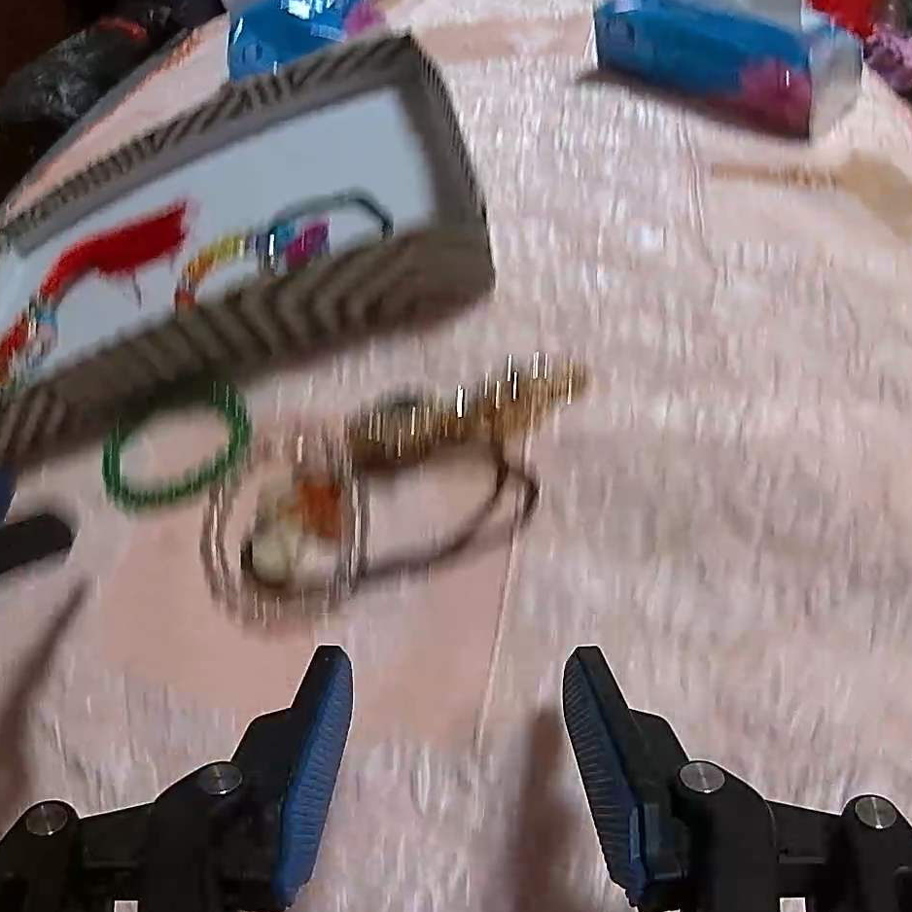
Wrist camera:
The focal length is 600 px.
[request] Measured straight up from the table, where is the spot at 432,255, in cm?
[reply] 2.4 cm
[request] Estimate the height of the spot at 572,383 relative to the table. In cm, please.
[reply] 0.0 cm
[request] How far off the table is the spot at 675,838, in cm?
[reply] 6.2 cm
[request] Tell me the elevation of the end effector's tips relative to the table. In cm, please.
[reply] 1.8 cm
